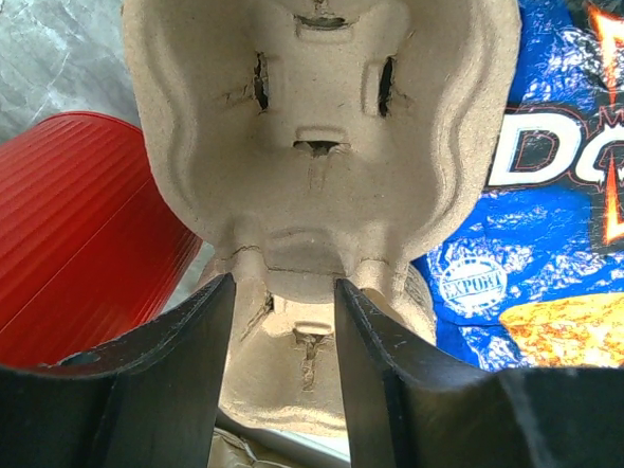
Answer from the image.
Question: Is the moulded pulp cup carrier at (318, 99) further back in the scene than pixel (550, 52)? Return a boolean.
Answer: true

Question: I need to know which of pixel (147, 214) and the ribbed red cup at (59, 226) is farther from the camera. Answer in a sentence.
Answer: Comparing pixel (147, 214) with the ribbed red cup at (59, 226), the object at greater depth is pixel (147, 214).

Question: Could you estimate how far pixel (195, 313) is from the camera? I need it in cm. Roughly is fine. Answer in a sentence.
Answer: The distance between the lens and pixel (195, 313) is 10cm.

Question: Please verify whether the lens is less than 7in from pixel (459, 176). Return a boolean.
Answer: true

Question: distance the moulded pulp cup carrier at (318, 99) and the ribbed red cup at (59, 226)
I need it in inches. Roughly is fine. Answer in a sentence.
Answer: From the moulded pulp cup carrier at (318, 99) to the ribbed red cup at (59, 226) it is 4in.

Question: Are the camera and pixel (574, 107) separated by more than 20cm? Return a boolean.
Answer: false

